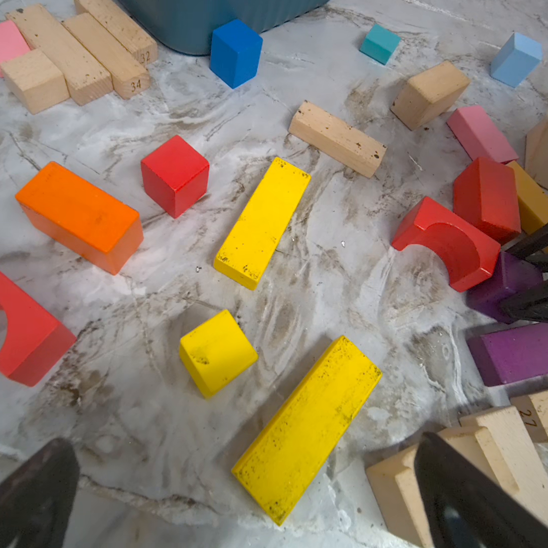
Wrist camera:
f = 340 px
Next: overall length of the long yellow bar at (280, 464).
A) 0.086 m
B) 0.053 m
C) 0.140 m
A) 0.086 m
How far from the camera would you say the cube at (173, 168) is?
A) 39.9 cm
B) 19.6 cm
B) 19.6 cm
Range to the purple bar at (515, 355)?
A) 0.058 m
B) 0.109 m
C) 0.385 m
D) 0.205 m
D) 0.205 m
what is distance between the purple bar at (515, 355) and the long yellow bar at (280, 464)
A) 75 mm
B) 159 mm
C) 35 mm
B) 159 mm
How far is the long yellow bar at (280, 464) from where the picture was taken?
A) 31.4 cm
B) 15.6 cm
B) 15.6 cm
